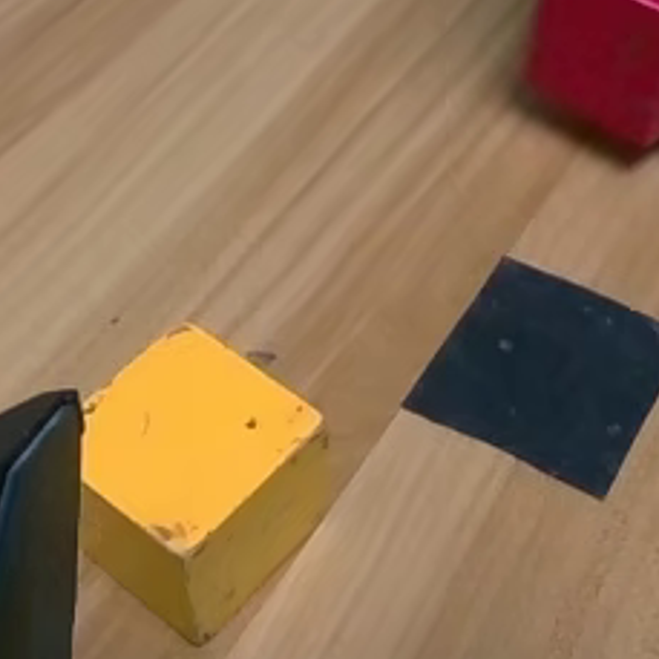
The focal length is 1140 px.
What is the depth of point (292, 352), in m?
0.27
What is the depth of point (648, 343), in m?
0.27
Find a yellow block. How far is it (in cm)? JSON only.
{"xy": [208, 484], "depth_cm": 20.6}
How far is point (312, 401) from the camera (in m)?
0.27
